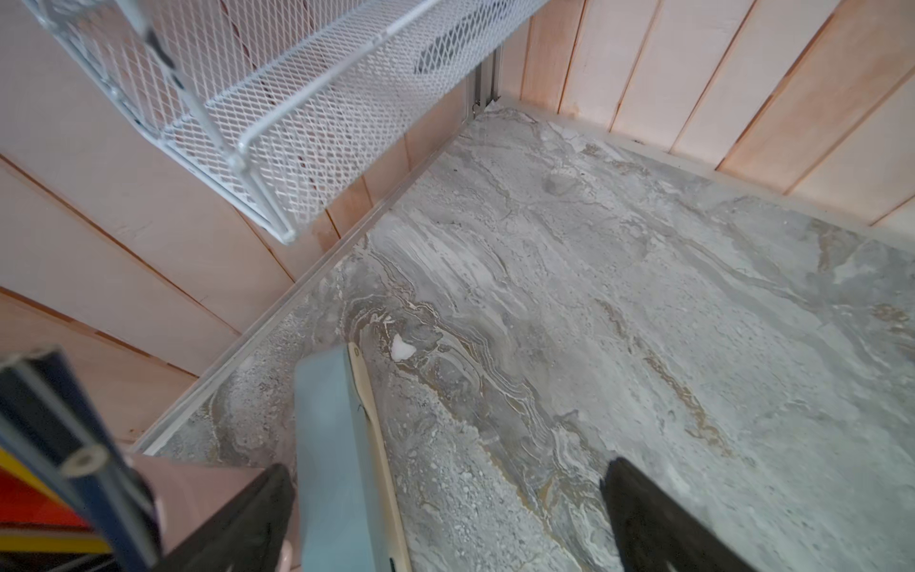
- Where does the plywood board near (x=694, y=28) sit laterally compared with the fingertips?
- It comes to 20.8 centimeters right.
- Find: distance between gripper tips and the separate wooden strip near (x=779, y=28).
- It measures 38.0 centimeters.
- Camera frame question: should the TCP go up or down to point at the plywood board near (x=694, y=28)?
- Up, toward the plywood board near (x=694, y=28).
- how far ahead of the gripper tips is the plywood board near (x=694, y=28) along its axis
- Close to 27.5 centimeters.
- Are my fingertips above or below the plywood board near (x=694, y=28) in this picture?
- In the picture, the fingertips are below the plywood board near (x=694, y=28).
